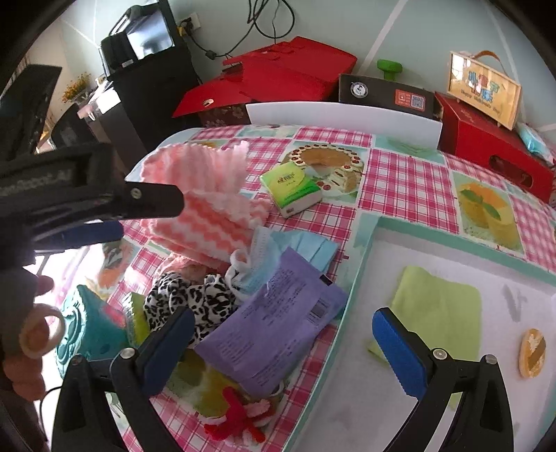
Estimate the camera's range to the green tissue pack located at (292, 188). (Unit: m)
0.214 metres
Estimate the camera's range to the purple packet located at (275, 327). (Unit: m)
0.134 metres
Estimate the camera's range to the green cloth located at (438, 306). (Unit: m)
0.131 metres
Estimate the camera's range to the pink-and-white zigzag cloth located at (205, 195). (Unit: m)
0.152 metres
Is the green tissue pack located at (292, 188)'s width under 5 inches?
yes
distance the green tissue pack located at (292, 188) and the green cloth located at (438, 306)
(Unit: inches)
6.9 inches
